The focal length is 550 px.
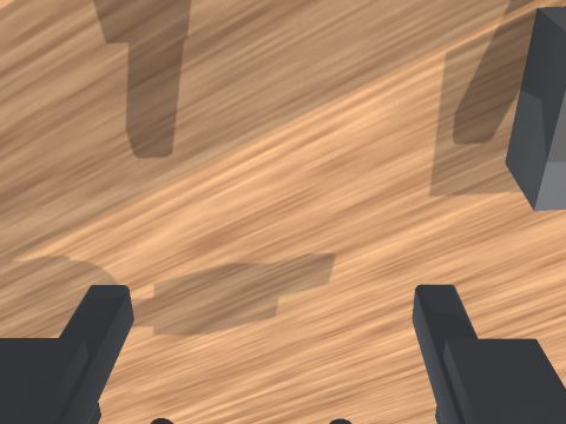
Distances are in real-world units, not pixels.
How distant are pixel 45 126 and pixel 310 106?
87 millimetres

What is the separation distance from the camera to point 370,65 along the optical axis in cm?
16.9

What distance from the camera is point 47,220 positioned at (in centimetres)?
20.5

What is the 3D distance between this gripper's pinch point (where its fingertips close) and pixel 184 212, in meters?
0.050

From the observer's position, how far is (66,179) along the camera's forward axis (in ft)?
0.636

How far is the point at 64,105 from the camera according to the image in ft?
0.580

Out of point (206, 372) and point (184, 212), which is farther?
point (206, 372)

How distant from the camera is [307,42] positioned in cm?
16.4

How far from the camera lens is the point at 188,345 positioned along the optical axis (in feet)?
0.812

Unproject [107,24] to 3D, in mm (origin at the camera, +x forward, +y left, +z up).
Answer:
(161, 51, 55)

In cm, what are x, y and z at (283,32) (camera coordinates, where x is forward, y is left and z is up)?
(16.3, 0.0, 5.3)

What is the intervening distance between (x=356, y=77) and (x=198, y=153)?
0.058 meters

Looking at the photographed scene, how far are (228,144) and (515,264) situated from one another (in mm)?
124

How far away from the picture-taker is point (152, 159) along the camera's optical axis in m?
0.189

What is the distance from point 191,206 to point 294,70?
2.51 inches

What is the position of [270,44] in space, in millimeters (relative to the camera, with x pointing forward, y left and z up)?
(165, 4, 50)

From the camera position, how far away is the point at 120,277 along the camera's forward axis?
222mm

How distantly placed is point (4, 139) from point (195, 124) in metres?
0.064

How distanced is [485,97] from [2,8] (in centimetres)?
14.7

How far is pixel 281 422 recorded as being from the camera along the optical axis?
0.284 metres

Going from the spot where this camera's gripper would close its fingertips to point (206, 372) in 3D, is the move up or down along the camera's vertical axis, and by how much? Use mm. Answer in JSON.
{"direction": "down", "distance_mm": 46}
